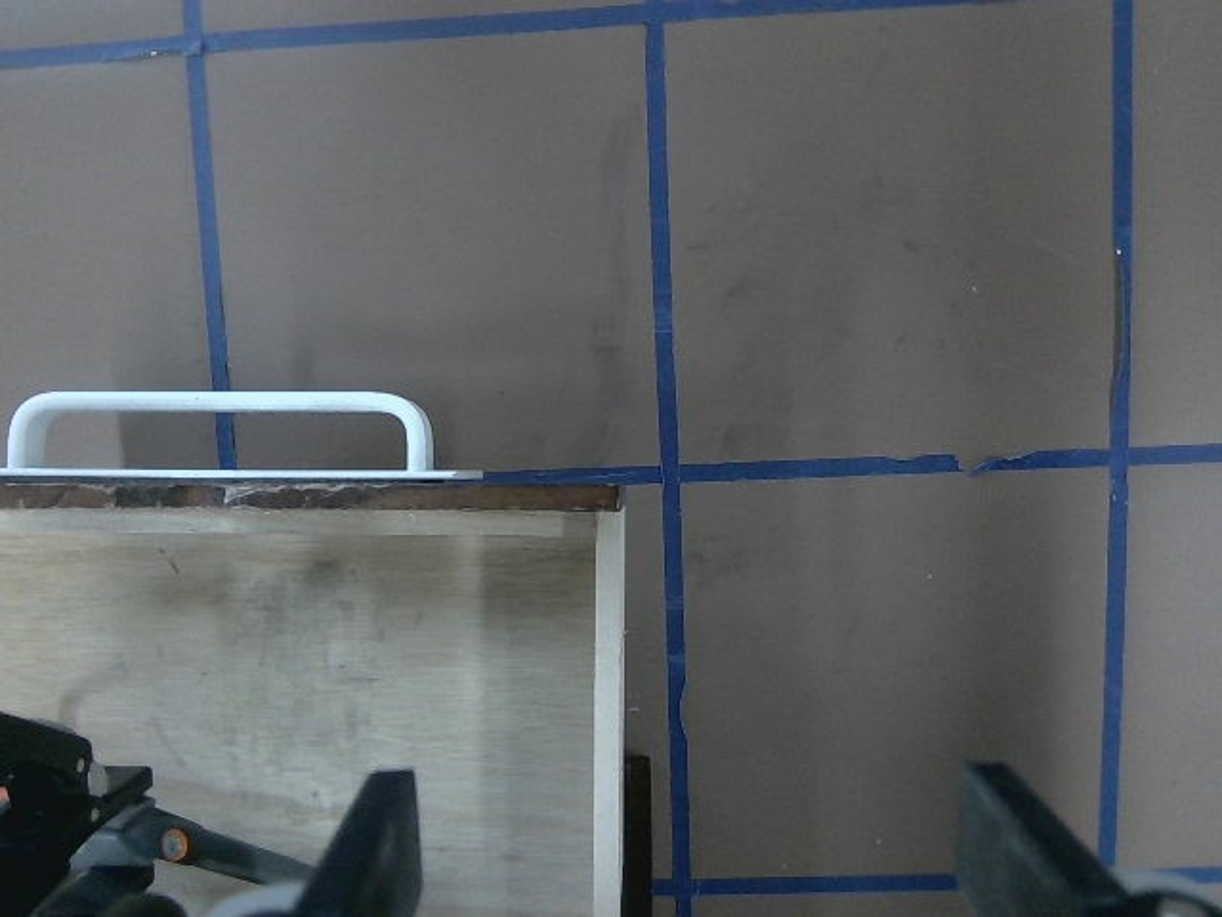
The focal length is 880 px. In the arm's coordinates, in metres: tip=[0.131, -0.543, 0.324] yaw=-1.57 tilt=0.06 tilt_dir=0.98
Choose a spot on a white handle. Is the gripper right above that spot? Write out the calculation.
White handle: pixel (31, 421)
Spot straight below the gripper: (670, 530)
Offset right in the image ≈ -0.252 m
Offset up in the image ≈ 0.066 m
Image right, in the arm's axes = (cos(yaw), sin(yaw)) = (cos(-1.57), sin(-1.57)) = (0.001, -1.000)
Image up, in the arm's axes = (-sin(yaw), cos(yaw)) = (1.000, 0.001)
Move = offset right · image right + offset up · image up = -0.252 · (0.001, -1.000) + 0.066 · (1.000, 0.001) = (0.066, 0.252) m
Target = tip + move = (0.131, -0.543) + (0.066, 0.252) = (0.197, -0.291) m
Length of the move = √(0.066² + 0.252²) = 0.260 m
Lined up (within 0.02 m)? 0.260 ≥ 0.02, so no
